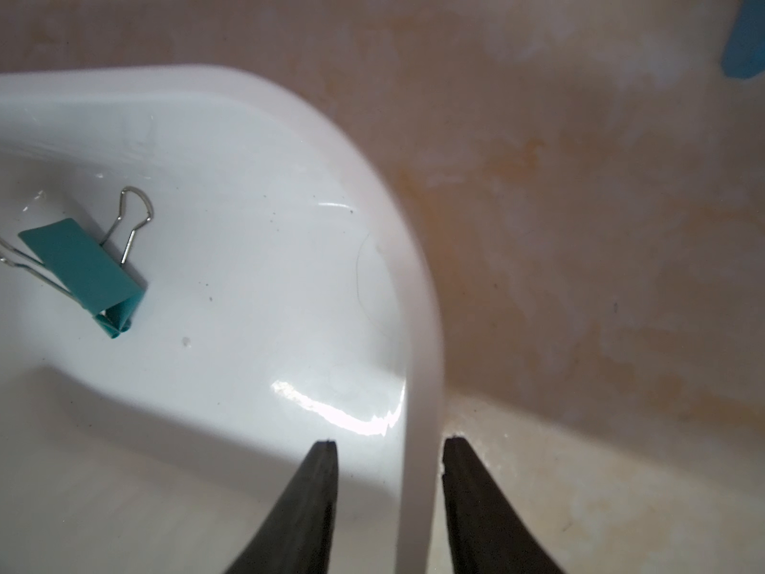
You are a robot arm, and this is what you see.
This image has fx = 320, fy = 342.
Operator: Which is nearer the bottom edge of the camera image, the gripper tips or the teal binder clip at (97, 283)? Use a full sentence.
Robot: The gripper tips are closer to the bottom edge than the teal binder clip at (97, 283).
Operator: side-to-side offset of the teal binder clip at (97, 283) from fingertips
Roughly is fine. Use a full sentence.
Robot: The left-right offset of the teal binder clip at (97, 283) with respect to the end effector is 0.13 metres left.
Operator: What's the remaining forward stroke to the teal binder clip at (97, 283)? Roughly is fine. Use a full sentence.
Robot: Looking down the gripper's axis, the fingertips are behind the teal binder clip at (97, 283) by 0.07 metres.
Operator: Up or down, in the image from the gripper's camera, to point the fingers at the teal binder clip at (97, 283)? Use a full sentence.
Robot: Judging by the wrist camera, the tool tip reaches alignment with the teal binder clip at (97, 283) by moving up.
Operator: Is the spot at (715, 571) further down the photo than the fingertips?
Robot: Yes.
